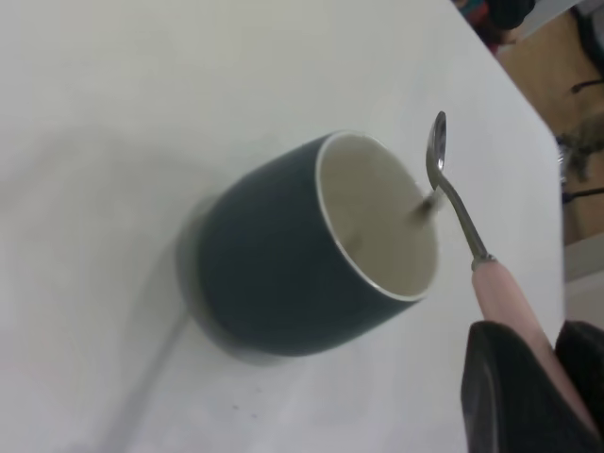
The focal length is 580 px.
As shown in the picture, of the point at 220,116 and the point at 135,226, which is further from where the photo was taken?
the point at 220,116

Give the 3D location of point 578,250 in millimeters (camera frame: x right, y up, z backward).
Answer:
(1088, -69, -2358)

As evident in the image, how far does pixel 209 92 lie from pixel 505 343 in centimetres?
28.1

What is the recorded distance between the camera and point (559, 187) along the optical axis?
68.6cm

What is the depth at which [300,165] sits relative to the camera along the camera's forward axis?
23.7 cm

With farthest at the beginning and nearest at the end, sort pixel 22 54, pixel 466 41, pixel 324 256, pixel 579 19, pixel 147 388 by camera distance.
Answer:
pixel 579 19
pixel 466 41
pixel 22 54
pixel 147 388
pixel 324 256

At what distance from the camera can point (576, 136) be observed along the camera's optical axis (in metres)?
3.341

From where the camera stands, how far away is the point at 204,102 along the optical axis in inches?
13.21

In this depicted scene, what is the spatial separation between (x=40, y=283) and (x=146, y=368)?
56 millimetres

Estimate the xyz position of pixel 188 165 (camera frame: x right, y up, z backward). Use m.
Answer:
(-0.064, 0.036, -0.308)

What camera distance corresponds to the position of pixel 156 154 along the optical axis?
11.68 inches

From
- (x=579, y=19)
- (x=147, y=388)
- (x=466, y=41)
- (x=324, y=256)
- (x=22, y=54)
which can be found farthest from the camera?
(x=579, y=19)

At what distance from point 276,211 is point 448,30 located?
1.604ft

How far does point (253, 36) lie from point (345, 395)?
0.241 meters

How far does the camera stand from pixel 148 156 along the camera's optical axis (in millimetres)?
293

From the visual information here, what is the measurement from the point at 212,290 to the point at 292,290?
0.159 ft

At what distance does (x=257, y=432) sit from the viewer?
0.893 ft

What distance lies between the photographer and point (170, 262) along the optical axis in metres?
0.277

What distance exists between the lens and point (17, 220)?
0.236 meters

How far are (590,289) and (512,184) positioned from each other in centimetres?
177.6

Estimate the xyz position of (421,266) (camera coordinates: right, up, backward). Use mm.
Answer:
(50, -15, -259)

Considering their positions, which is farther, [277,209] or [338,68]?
[338,68]

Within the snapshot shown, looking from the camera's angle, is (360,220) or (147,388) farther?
(360,220)
